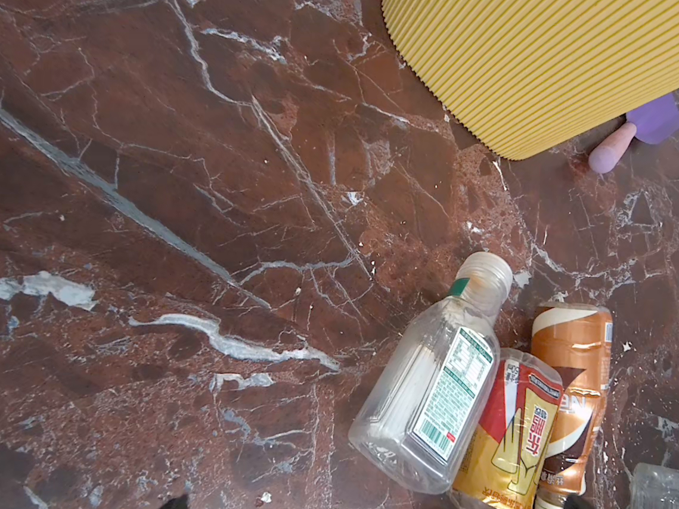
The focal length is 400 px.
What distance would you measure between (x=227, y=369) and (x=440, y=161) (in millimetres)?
227

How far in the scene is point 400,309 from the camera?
0.297 meters

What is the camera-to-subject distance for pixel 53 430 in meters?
0.208

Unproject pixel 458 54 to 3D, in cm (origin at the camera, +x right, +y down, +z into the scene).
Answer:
(9.1, -13.8, 30.7)

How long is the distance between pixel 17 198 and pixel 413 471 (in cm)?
24.8

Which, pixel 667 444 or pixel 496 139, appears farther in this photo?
pixel 667 444

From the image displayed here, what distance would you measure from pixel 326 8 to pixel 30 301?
0.887ft

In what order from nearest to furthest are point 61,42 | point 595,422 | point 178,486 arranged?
point 178,486, point 61,42, point 595,422

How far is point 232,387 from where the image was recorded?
9.56 inches

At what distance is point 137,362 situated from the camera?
0.228m

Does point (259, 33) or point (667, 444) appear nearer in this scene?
point (259, 33)

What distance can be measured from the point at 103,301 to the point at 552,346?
0.998 feet

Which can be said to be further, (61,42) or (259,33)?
(259,33)

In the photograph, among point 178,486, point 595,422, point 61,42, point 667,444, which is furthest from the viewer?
point 667,444

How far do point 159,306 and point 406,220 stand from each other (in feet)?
0.596

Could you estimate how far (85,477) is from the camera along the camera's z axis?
0.208 metres

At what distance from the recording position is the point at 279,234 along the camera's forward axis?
27.5 centimetres

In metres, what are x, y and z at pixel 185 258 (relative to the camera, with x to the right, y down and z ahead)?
(-0.090, 0.004, 0.250)

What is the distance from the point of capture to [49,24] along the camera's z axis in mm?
251

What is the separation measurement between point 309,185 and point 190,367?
13.6cm

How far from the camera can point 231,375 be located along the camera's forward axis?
24.4 cm

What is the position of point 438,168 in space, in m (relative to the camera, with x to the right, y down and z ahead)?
(0.085, -0.066, 0.339)

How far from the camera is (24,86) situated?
0.239m
